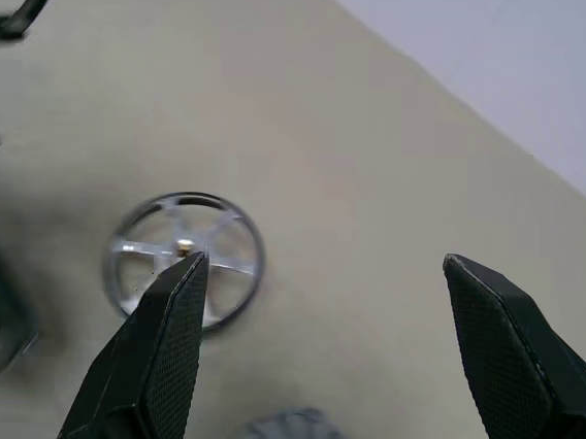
Question: what depth is point column 481, row 307 at
Answer: ~0.085 meters

Question: Depth-wise, which is further back, point column 229, row 317 or point column 553, row 156?
Answer: point column 553, row 156

Question: How much is the distance from point column 481, row 307 to point column 204, row 275?
Answer: ~0.064 meters

Question: Point column 498, row 322 from point column 165, row 310, distance?
Answer: ~0.063 meters

Question: Of point column 514, row 396 and point column 204, row 275, which has the smaller depth?
Answer: point column 514, row 396

Question: 0.2 meters — is point column 498, row 322 closer than that to the camera? Return a boolean.
Answer: true

